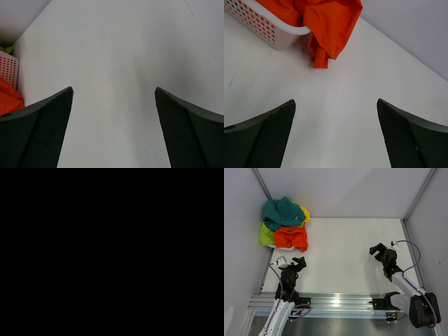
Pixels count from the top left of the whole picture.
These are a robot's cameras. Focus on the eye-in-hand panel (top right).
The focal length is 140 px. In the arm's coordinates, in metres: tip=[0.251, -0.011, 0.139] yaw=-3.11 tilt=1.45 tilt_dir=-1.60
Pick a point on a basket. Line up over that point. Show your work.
Basket: at (266, 30)
Where the gripper would land: (302, 128)
Error right in the image ≈ -0.100 m
Error up in the image ≈ 0.144 m
Image right, in the arm's axes = (cos(yaw), sin(yaw)) = (cos(-3.11), sin(-3.11)) = (-1.000, -0.032)
Image up, in the arm's axes = (-sin(yaw), cos(yaw)) = (0.032, -1.000)
Move = error right × image right + error up × image up = -0.100 × (-1.000, -0.032) + 0.144 × (0.032, -1.000) = (0.105, -0.141) m
Goal = tip + move = (0.251, -0.011) + (0.105, -0.141) = (0.356, -0.152) m
Length of the move = √(0.105² + (-0.141)²) = 0.176 m
Lined up to begin with (within 0.02 m)? 0.176 ≥ 0.02, so no
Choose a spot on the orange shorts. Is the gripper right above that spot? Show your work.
Orange shorts: at (328, 24)
Where the gripper would land: (302, 128)
Error right in the image ≈ -0.004 m
Error up in the image ≈ 0.156 m
Image right, in the arm's axes = (cos(yaw), sin(yaw)) = (cos(-3.11), sin(-3.11)) = (-1.000, -0.032)
Image up, in the arm's axes = (-sin(yaw), cos(yaw)) = (0.032, -1.000)
Move = error right × image right + error up × image up = -0.004 × (-1.000, -0.032) + 0.156 × (0.032, -1.000) = (0.009, -0.156) m
Goal = tip + move = (0.251, -0.011) + (0.009, -0.156) = (0.260, -0.167) m
Length of the move = √(0.009² + (-0.156)²) = 0.156 m
Lined up (within 0.02 m)? 0.156 ≥ 0.02, so no
